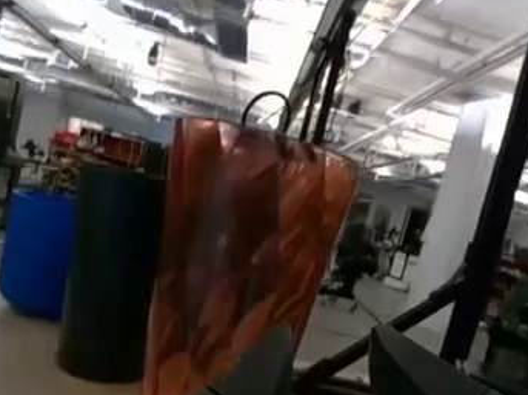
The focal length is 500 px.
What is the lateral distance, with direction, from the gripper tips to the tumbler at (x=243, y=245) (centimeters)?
left 3.0 cm
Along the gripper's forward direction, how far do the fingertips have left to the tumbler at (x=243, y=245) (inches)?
3.8 in
